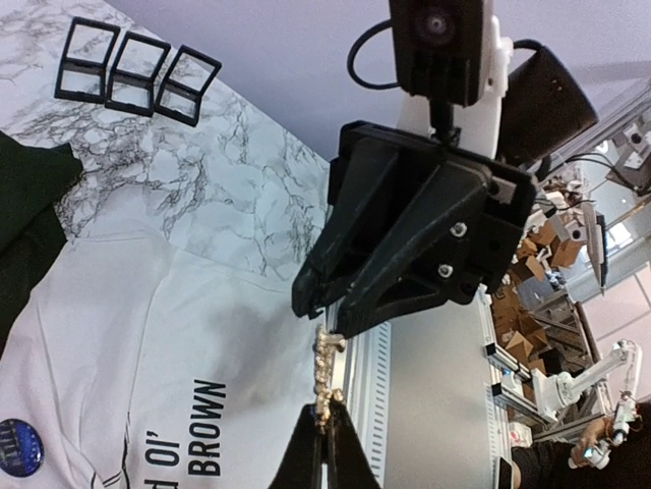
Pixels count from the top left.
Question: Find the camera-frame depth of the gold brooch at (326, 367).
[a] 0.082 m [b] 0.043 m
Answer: [a]

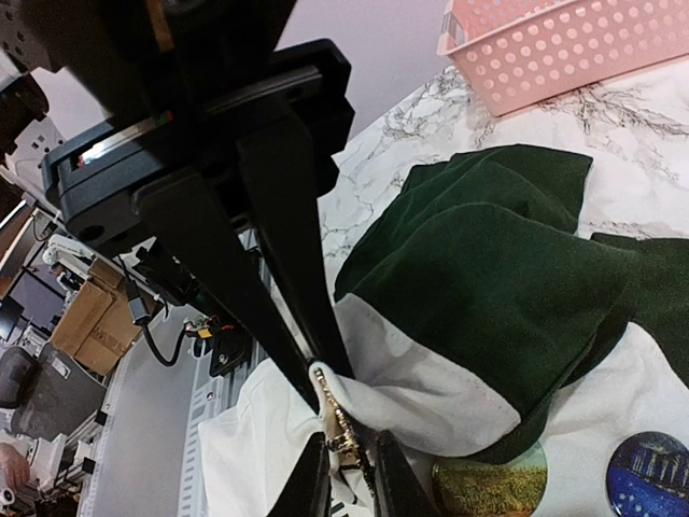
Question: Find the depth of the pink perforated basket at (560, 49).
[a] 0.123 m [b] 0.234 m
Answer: [b]

